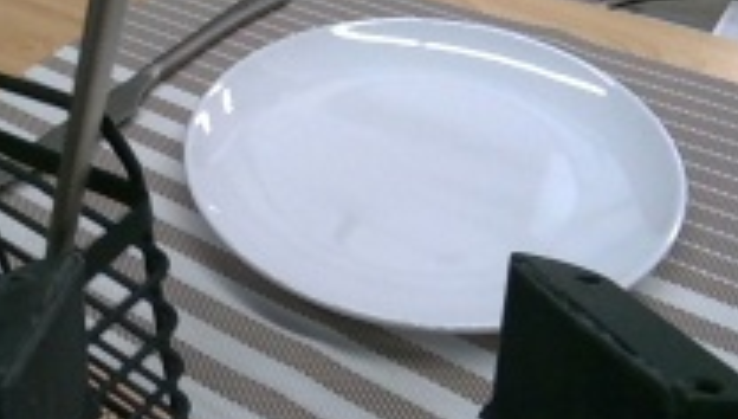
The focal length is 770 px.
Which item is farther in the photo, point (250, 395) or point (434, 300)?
point (434, 300)

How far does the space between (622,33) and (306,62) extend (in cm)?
17.5

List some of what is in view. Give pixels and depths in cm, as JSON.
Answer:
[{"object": "plate", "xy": [434, 161], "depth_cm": 34.7}]

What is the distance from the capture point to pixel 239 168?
32.6cm

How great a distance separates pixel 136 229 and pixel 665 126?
30.7 cm

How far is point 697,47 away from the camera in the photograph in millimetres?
437

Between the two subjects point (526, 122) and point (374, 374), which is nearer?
point (374, 374)

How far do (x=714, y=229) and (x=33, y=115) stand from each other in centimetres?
30.4

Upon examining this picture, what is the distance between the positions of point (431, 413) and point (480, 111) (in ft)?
0.540

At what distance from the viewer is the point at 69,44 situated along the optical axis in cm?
41.0

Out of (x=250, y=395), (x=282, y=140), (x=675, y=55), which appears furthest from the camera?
(x=675, y=55)

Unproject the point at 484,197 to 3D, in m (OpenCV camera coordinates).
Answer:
(0.045, -0.004, 0.333)

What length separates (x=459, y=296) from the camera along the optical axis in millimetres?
284

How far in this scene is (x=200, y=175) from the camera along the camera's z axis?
0.309m

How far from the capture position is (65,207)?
119 millimetres

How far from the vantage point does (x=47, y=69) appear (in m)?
0.391

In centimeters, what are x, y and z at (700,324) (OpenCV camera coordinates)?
(11.5, 4.2, 29.5)

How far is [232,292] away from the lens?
0.286m
